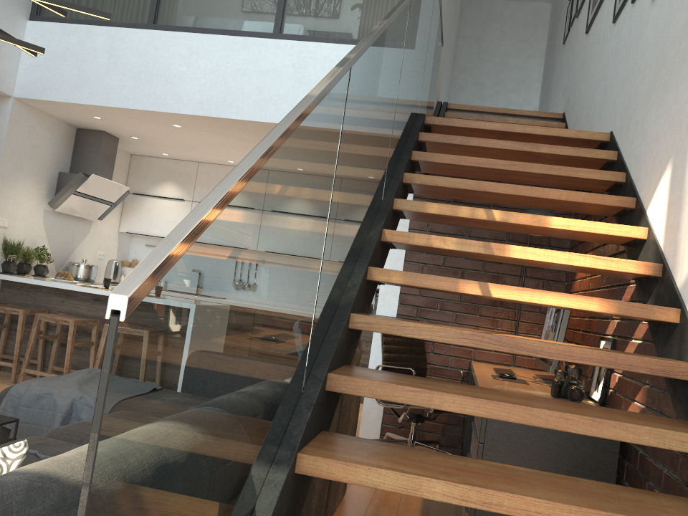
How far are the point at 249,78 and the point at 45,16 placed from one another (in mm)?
2047

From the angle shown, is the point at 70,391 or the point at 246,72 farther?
the point at 246,72

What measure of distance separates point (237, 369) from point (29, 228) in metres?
5.62

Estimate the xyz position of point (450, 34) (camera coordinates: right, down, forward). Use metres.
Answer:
(1.14, -2.39, 6.76)

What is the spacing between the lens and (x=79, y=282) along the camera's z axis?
5.82 metres

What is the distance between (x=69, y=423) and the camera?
311 cm

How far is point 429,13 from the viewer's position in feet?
12.4

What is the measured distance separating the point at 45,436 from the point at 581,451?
2.11 meters

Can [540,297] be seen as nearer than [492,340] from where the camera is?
No

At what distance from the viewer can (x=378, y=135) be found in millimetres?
2467

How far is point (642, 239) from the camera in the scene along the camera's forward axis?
269cm

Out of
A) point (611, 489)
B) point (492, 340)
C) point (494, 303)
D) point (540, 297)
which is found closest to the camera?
point (611, 489)

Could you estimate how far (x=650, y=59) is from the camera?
9.99ft

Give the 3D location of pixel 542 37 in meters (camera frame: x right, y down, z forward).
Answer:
(2.81, -3.11, 8.92)

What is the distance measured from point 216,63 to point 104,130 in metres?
1.85

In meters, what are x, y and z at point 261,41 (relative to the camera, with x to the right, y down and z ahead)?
(-0.68, -1.79, 5.25)

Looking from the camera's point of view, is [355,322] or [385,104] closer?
[355,322]

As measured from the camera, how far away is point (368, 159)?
2.33m

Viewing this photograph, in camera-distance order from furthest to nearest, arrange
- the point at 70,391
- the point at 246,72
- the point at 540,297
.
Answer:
the point at 246,72 → the point at 70,391 → the point at 540,297

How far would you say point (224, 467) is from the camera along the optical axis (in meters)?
1.19

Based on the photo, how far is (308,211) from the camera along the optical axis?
1.56 metres

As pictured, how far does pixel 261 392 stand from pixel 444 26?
518cm

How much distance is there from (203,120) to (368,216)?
132 inches
